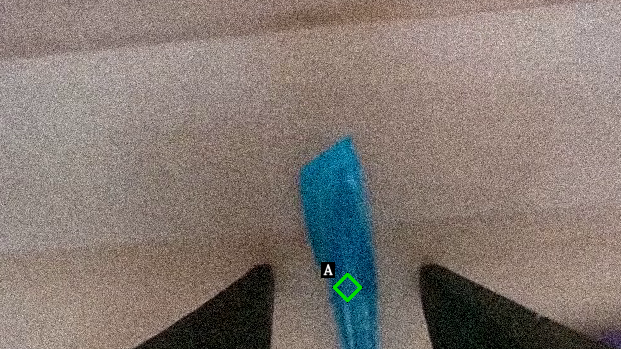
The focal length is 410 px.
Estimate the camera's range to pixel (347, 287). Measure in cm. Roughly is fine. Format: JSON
{"estimate_cm": 10}
